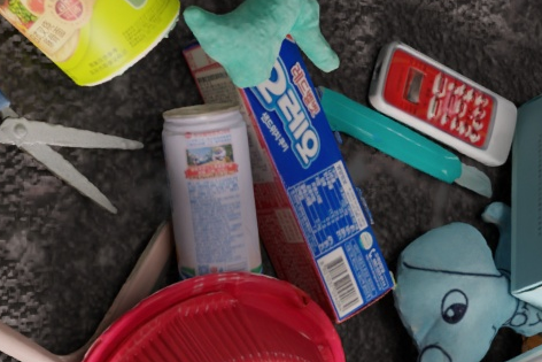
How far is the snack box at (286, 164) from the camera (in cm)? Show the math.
Opposite edges: (187, 48), (386, 294)
Actual size across the view ≈ 21.1 cm
Size in pixels = sqrt((386 - 187)^2 + (294 - 48)^2) = 316 px
Focal length ≈ 1050 px
Depth = focal length * actual size / size in pixels = 1050 * 21.1 / 316 = 70.1 cm
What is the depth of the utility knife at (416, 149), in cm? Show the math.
Opposite edges: (321, 103), (493, 191)
Actual size across the view ≈ 14.4 cm
Size in pixels = sqrt((493 - 321)^2 + (191 - 103)^2) = 193 px
Depth = focal length * actual size / size in pixels = 1050 * 14.4 / 193 = 78.3 cm
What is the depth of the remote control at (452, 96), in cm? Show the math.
Opposite edges: (374, 69), (512, 139)
Actual size across the view ≈ 11.8 cm
Size in pixels = sqrt((512 - 374)^2 + (139 - 69)^2) = 155 px
Depth = focal length * actual size / size in pixels = 1050 * 11.8 / 155 = 79.9 cm
